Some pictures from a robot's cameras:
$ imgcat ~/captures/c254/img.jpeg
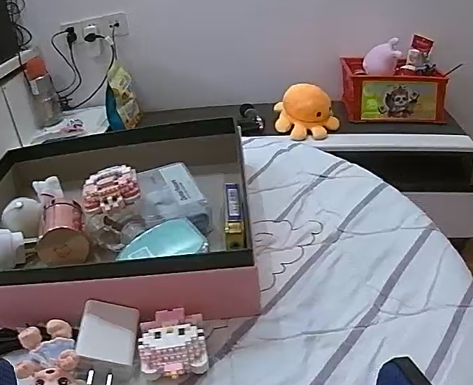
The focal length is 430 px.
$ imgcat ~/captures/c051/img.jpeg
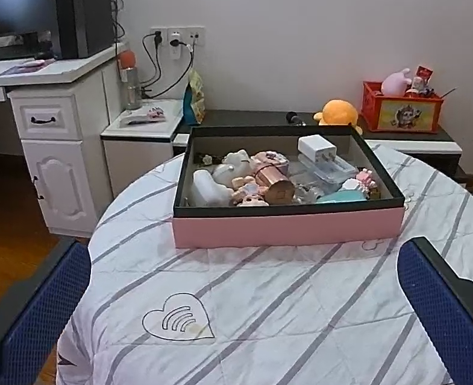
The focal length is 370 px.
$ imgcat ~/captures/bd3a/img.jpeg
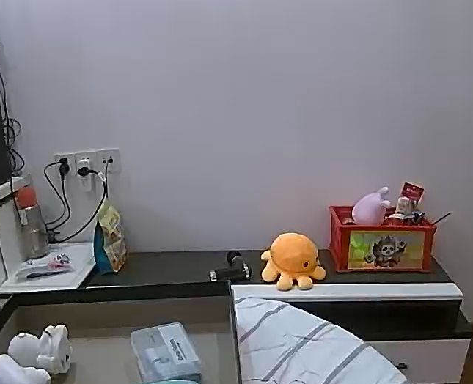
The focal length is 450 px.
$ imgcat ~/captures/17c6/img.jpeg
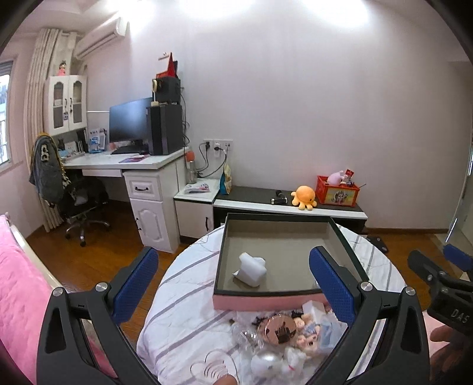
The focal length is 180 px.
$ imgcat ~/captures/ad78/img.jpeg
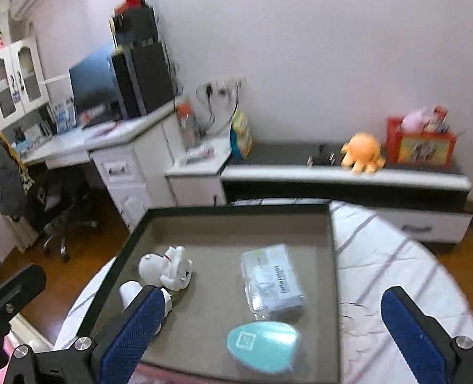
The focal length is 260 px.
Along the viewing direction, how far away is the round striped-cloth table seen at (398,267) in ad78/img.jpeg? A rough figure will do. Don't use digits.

Twenty-seven centimetres.

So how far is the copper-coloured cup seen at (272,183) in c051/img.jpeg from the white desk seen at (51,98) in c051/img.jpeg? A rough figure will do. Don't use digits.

One hundred three centimetres.

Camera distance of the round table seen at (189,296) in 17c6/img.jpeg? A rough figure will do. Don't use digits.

Twenty-nine centimetres.

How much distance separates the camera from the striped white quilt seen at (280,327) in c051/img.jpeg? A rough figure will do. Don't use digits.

Thirty-four centimetres.

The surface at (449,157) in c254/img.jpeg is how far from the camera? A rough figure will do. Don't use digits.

One hundred twenty-three centimetres.

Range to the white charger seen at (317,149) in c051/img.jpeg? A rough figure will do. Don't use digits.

Fifty-four centimetres.

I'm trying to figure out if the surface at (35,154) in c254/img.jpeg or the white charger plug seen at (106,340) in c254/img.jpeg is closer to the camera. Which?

The white charger plug seen at (106,340) in c254/img.jpeg.

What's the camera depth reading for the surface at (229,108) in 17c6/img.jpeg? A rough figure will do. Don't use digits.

One hundred thirty-three centimetres.

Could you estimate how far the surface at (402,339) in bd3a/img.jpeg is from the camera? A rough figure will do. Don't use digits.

One hundred twenty-five centimetres.

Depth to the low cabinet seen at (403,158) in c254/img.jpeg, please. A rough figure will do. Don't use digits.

One hundred twenty-three centimetres.

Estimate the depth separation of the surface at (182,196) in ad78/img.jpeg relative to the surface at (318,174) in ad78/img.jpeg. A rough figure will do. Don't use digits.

Thirty centimetres.

